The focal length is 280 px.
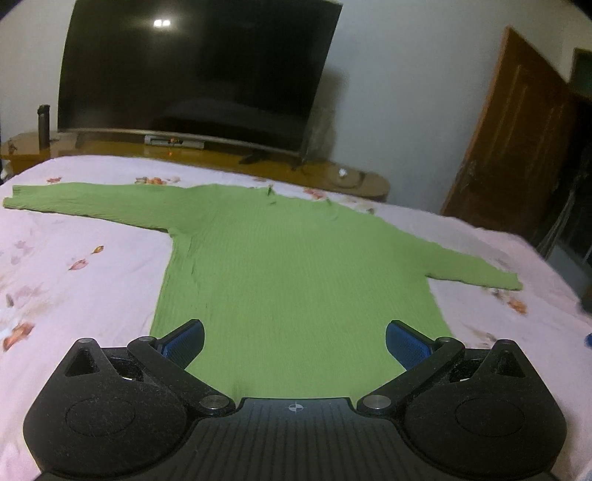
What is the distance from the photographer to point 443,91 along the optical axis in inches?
46.73

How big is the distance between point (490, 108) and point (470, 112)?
0.503 ft

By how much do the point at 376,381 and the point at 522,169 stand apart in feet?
6.067

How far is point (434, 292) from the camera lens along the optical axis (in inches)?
18.60

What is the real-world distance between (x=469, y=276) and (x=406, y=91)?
1.130 meters

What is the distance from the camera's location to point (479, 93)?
116.8cm

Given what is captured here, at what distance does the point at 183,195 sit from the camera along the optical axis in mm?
514

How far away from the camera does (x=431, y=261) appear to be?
1.827ft

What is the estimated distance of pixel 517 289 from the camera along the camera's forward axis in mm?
579

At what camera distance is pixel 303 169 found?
1.165 meters

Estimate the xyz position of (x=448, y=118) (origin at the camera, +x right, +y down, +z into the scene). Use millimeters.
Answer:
(877, -779, 1277)

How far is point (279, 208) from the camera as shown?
583mm

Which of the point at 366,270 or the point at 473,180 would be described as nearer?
the point at 366,270

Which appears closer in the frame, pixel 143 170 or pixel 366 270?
pixel 366 270

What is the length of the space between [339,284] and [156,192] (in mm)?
389

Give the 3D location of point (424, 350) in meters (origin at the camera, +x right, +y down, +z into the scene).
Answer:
(0.054, 0.040, 0.102)

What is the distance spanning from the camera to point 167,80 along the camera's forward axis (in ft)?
2.850

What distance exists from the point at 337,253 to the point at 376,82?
3.802 feet

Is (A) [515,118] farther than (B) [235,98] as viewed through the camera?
Yes

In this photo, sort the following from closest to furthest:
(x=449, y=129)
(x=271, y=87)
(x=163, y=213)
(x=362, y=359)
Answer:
1. (x=362, y=359)
2. (x=163, y=213)
3. (x=271, y=87)
4. (x=449, y=129)

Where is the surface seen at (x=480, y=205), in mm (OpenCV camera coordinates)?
(1157, -307, 1446)

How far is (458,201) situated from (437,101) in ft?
1.988

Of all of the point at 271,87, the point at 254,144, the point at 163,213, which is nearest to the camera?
the point at 163,213
